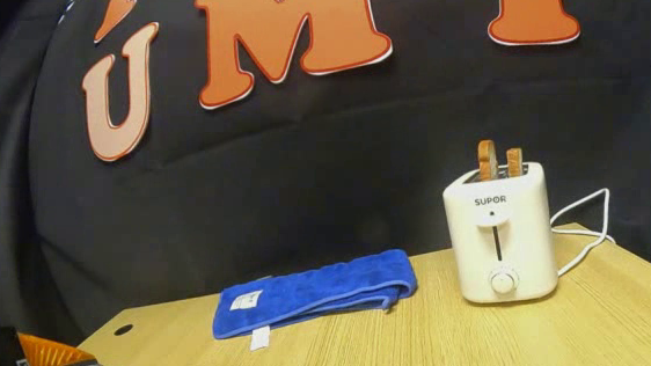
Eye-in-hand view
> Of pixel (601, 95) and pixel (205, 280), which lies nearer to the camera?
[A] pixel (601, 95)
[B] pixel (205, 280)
[A]
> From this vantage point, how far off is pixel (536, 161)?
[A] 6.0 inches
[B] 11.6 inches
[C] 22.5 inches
[C]
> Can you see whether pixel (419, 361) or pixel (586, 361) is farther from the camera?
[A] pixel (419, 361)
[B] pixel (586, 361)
[A]
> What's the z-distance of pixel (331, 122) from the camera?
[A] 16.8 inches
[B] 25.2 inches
[B]
